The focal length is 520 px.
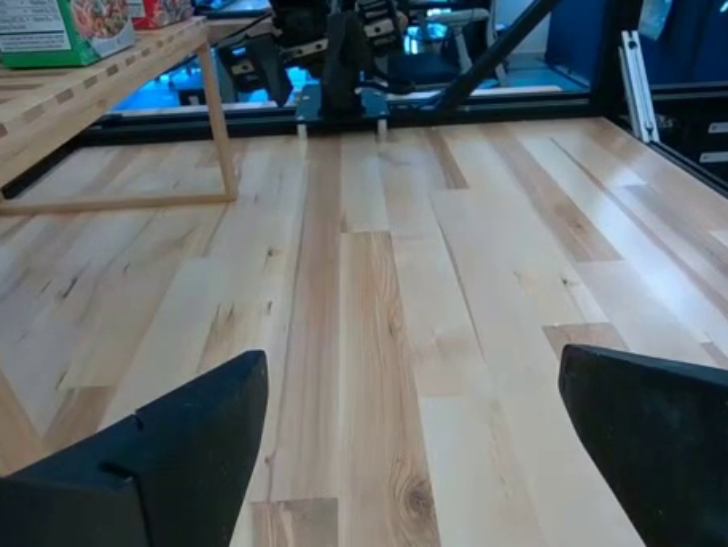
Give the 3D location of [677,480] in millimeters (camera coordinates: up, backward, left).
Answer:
(-30, -72, -45)

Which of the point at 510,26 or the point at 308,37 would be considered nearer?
the point at 308,37

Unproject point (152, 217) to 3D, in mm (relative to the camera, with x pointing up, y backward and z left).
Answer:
(60, -553, 227)

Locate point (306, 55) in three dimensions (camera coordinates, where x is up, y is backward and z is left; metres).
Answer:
(0.225, -0.535, 0.059)

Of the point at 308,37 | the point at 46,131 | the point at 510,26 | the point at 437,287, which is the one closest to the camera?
the point at 46,131

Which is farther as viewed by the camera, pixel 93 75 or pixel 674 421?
pixel 93 75

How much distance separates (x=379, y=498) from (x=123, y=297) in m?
0.284

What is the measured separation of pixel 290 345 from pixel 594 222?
1.031 ft

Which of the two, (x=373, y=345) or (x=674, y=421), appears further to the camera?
(x=373, y=345)

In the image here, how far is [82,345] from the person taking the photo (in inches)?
14.54

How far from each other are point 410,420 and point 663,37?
3.072 meters

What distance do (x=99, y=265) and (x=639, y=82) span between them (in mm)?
663

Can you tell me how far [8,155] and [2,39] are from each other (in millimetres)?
132

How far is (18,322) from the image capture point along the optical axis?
398 millimetres

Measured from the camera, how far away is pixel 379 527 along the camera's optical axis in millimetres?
237

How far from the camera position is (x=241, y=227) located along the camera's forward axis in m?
0.524

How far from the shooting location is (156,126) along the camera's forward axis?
746 mm

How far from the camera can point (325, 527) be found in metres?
0.238

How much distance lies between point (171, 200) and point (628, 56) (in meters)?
0.592

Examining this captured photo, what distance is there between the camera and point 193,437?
0.072 meters

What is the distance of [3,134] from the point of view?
0.605 feet

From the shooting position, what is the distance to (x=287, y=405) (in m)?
0.307

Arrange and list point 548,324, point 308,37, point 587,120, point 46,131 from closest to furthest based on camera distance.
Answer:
1. point 46,131
2. point 548,324
3. point 308,37
4. point 587,120
